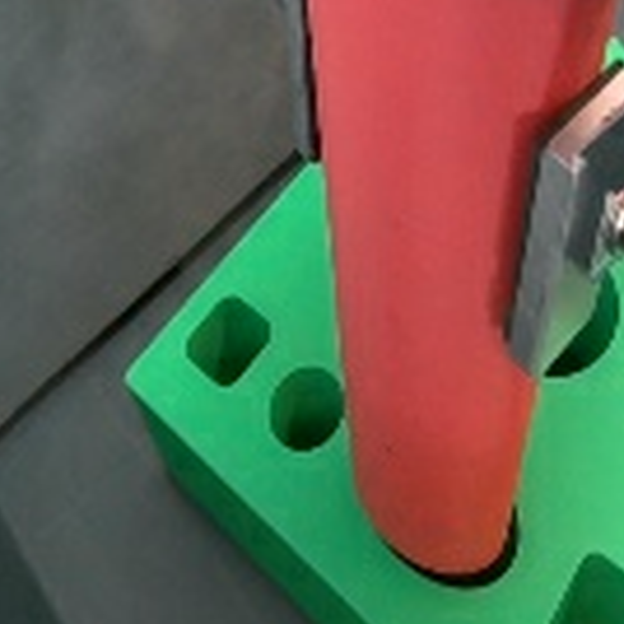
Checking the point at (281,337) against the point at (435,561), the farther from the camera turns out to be the point at (281,337).
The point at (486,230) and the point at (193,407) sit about fifteen centimetres from each other.
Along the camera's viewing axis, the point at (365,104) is thirteen centimetres out.
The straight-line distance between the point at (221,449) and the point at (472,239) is fourteen centimetres.
